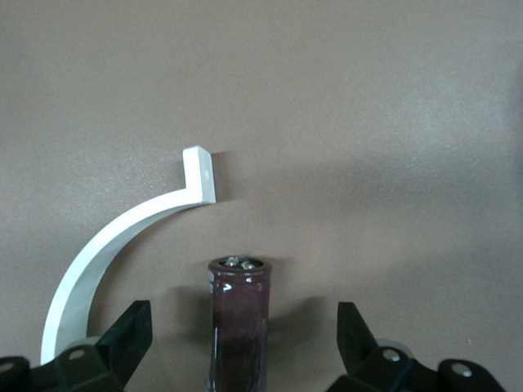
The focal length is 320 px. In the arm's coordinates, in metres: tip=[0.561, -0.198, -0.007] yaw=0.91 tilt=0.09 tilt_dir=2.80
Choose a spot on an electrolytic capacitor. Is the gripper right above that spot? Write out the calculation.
Electrolytic capacitor: at (239, 310)
Spot straight below the gripper: (244, 319)
Gap right in the image ≈ 0.000 m
Gap up in the image ≈ 0.013 m
Image right, in the arm's axes = (cos(yaw), sin(yaw)) = (cos(0.91), sin(0.91)) = (0.614, 0.790)
Image up, in the arm's axes = (-sin(yaw), cos(yaw)) = (-0.790, 0.614)
Move = gap right × image right + gap up × image up = 0.000 × (0.614, 0.790) + 0.013 × (-0.790, 0.614) = (-0.010, 0.008) m
Goal = tip + move = (0.561, -0.198) + (-0.010, 0.008) = (0.551, -0.190) m
Distance to move = √((-0.010)² + 0.008²) = 0.013 m
Lined up (within 0.02 m)? 0.013 < 0.02, so yes
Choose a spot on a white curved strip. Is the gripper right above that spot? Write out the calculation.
White curved strip: at (109, 239)
Spot straight below the gripper: (244, 319)
Gap right in the image ≈ -0.057 m
Gap up in the image ≈ 0.046 m
Image right, in the arm's axes = (cos(yaw), sin(yaw)) = (cos(0.91), sin(0.91)) = (0.614, 0.790)
Image up, in the arm's axes = (-sin(yaw), cos(yaw)) = (-0.790, 0.614)
Move = gap right × image right + gap up × image up = -0.057 × (0.614, 0.790) + 0.046 × (-0.790, 0.614) = (-0.071, -0.017) m
Goal = tip + move = (0.561, -0.198) + (-0.071, -0.017) = (0.490, -0.215) m
Distance to move = √((-0.071)² + (-0.017)²) = 0.073 m
Lined up (within 0.02 m)? 0.073 ≥ 0.02, so no
